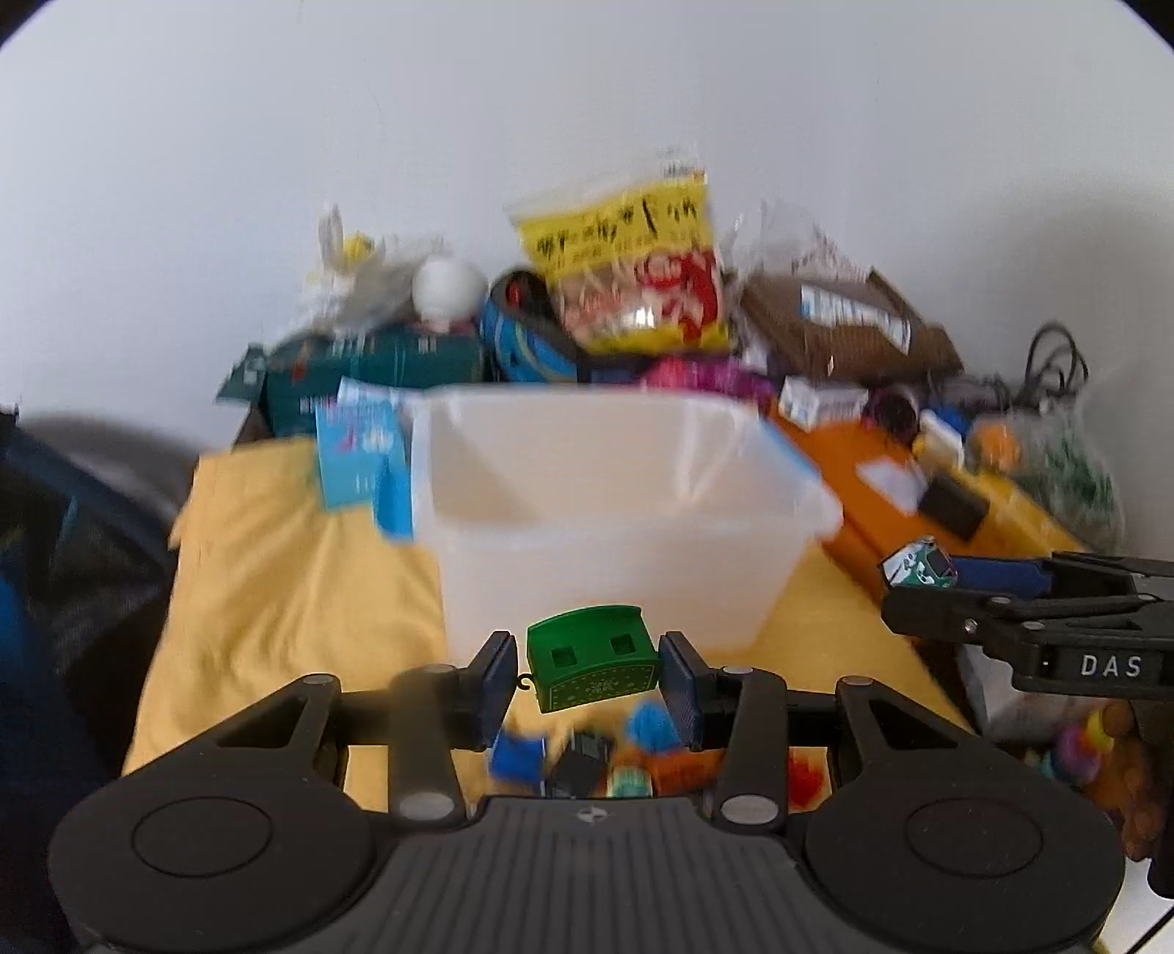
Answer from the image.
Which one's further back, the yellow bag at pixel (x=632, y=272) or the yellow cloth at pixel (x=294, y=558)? the yellow bag
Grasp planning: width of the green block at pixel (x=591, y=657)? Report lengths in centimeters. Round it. approx. 3 cm
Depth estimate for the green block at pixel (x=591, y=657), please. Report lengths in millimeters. approx. 138 mm
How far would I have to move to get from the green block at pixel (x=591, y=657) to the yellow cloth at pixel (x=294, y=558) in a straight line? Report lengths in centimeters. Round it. approx. 37 cm
